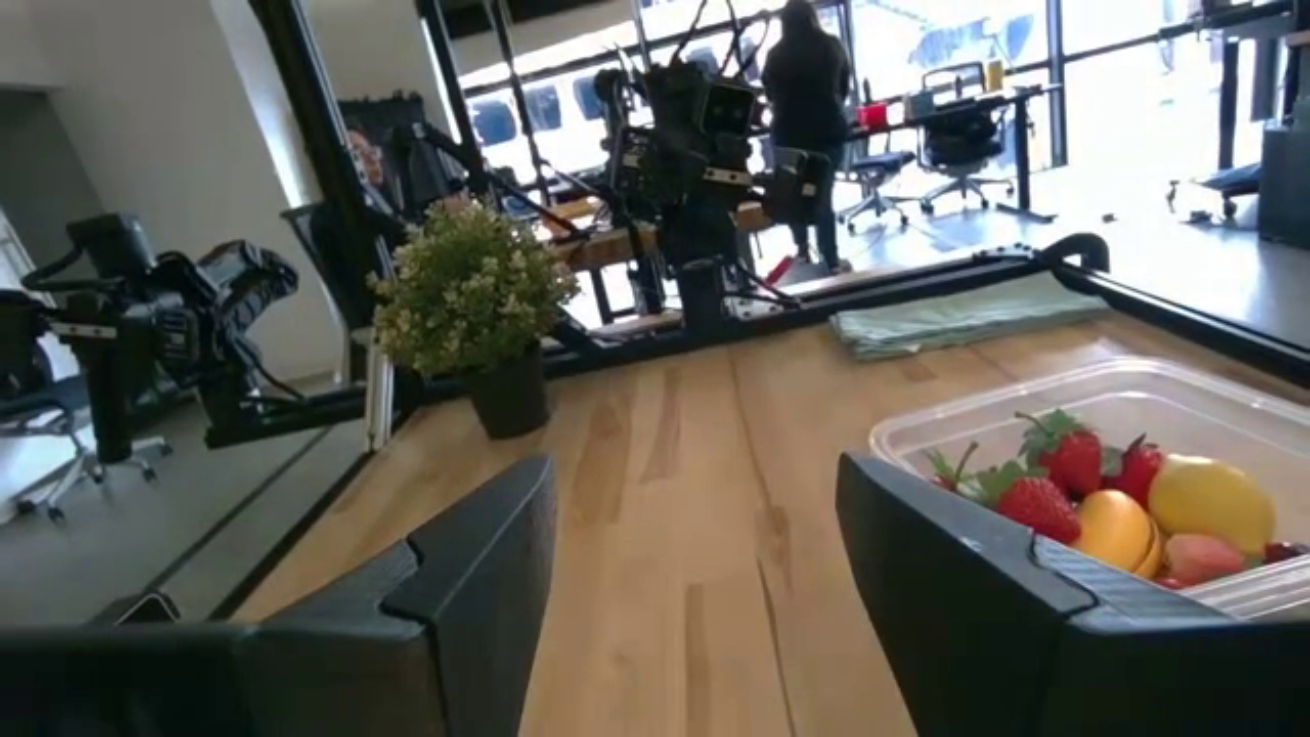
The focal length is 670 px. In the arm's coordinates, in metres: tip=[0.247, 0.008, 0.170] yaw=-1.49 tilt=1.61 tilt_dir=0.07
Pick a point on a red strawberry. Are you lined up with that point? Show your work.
Red strawberry: at (1130, 478)
Spot straight below the gripper: below the image
Error right in the image ≈ 0.206 m
Error up in the image ≈ 0.206 m
Image right, in the arm's axes = (cos(yaw), sin(yaw)) = (cos(-1.49), sin(-1.49)) = (0.081, -0.997)
Image up, in the arm's axes = (-sin(yaw), cos(yaw)) = (0.997, 0.081)
Move = error right × image right + error up × image up = 0.206 × (0.081, -0.997) + 0.206 × (0.997, 0.081) = (0.222, -0.189) m
New position = tip + move = (0.247, 0.008) + (0.222, -0.189) = (0.469, -0.181) m
Length of the move = √(0.222² + (-0.189)²) = 0.292 m
Lined up (within 0.02 m)? 0.292 ≥ 0.02, so no
